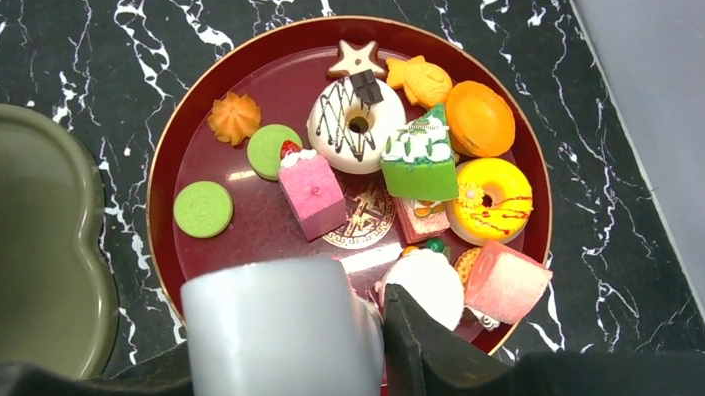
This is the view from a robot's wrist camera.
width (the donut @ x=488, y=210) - 6 cm
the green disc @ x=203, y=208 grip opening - 4 cm
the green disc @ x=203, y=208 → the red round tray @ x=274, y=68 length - 13 cm
